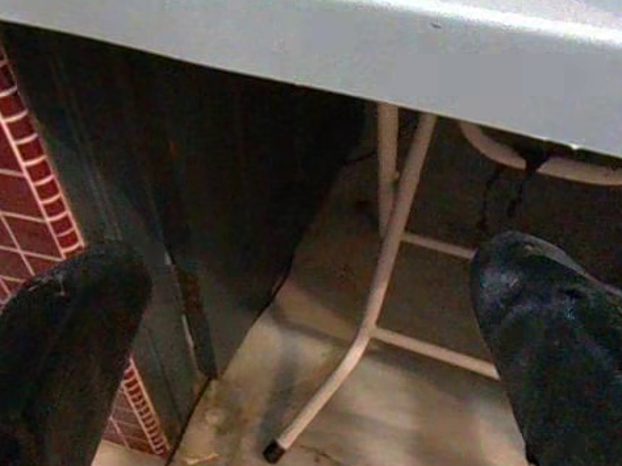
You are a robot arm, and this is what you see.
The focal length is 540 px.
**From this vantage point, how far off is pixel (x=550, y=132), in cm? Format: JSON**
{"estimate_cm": 20.3}

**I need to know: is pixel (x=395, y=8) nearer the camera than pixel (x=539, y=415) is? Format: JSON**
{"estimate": false}

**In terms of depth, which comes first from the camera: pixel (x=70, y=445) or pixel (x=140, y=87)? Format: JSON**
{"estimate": "pixel (x=70, y=445)"}

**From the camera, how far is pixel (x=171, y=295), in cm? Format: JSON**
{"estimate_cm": 68.0}

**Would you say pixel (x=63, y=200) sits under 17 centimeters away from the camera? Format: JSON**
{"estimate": false}

